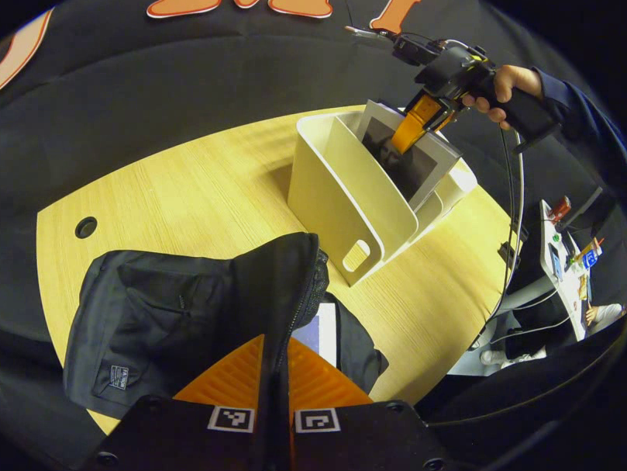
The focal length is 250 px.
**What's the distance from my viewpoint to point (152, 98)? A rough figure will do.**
~38 centimeters

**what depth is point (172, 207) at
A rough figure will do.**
~43 centimeters

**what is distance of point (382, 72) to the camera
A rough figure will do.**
~55 centimeters

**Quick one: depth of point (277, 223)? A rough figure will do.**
~44 centimeters

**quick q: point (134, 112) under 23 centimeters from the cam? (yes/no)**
No

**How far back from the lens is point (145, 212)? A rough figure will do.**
~41 centimeters

